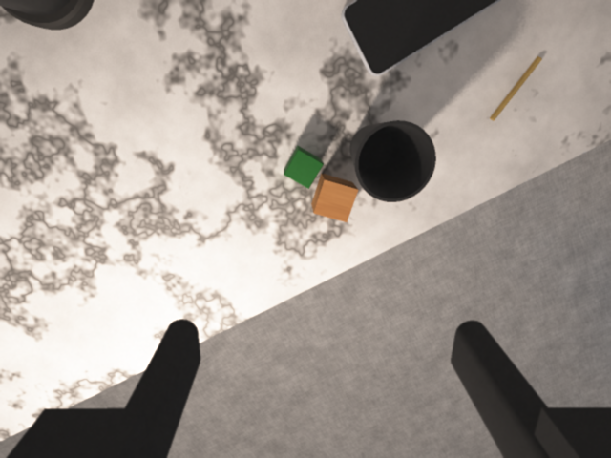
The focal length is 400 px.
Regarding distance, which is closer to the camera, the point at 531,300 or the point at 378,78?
the point at 378,78

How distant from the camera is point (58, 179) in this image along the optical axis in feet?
1.397

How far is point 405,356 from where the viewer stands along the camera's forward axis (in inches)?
51.25

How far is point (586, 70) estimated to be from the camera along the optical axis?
1.365ft

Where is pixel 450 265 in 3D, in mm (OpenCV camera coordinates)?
(437, 111, 1202)

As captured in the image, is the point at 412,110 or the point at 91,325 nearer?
the point at 412,110

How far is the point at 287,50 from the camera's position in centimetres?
39.5

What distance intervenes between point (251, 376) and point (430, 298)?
0.626 metres

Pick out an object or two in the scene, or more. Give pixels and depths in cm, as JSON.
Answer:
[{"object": "cup", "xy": [392, 159], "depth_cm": 42.4}, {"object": "phone", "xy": [403, 27], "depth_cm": 38.6}, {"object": "block", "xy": [334, 197], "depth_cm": 40.9}, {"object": "cube", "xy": [303, 167], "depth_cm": 40.4}]

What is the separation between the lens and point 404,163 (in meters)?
0.396

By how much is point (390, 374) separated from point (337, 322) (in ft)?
0.909

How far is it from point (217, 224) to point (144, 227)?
0.081 meters

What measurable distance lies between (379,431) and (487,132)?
4.171ft

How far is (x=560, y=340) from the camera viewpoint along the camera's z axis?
4.303 feet

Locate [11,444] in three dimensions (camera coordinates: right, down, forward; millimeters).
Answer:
(-988, 725, 1339)

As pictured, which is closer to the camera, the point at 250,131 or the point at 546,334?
the point at 250,131

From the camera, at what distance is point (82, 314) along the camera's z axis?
47.9 centimetres

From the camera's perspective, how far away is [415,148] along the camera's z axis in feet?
1.217
